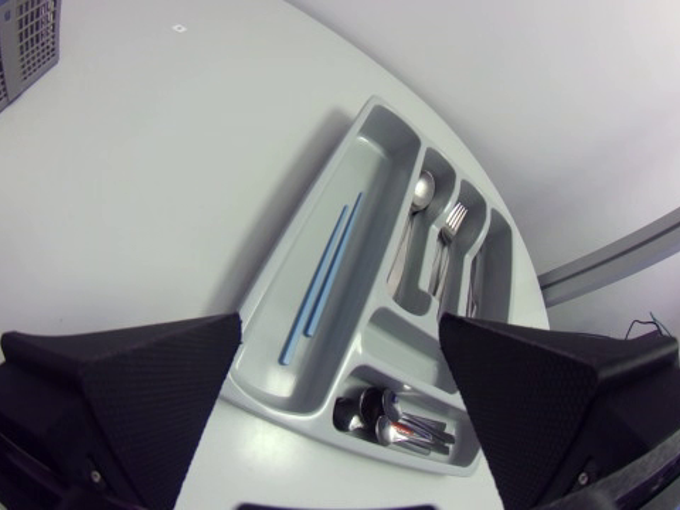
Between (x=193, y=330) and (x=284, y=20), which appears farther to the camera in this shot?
(x=284, y=20)

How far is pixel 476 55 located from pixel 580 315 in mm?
965

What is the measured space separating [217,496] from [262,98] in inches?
15.60

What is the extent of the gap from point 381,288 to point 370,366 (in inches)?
2.56

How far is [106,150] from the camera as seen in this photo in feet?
0.714

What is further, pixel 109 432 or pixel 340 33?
pixel 340 33

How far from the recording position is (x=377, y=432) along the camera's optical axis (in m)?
0.237

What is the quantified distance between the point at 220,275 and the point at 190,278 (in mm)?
25

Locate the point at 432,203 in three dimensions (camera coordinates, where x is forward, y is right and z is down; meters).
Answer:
(0.398, 0.119, -0.066)

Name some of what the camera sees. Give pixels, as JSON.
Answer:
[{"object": "organizer", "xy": [364, 121]}]

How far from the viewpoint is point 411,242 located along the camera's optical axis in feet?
1.225

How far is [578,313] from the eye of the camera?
91.4 cm

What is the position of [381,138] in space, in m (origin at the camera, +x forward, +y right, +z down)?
(0.397, 0.054, -0.152)

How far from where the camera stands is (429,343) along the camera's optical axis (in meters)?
0.290

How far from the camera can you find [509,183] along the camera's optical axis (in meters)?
0.674

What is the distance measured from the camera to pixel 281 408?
0.209m

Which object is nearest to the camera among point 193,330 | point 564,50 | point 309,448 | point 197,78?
point 193,330

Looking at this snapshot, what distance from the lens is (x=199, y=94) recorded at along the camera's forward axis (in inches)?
11.47
